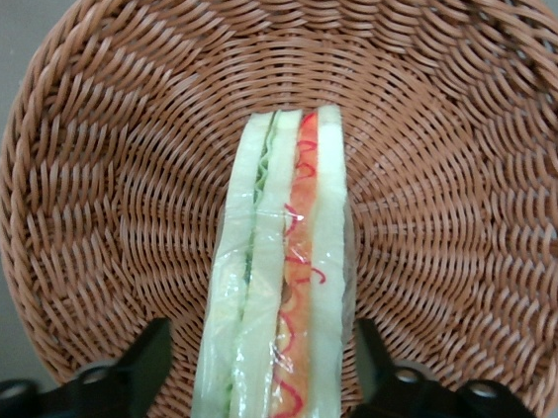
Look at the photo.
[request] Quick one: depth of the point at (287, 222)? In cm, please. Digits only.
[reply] 14.5
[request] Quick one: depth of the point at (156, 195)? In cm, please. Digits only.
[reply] 22.8
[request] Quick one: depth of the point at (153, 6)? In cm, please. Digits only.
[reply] 17.8
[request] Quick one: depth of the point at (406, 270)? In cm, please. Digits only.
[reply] 21.6
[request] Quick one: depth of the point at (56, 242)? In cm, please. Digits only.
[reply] 21.3
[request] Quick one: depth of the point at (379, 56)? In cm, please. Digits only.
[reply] 20.0
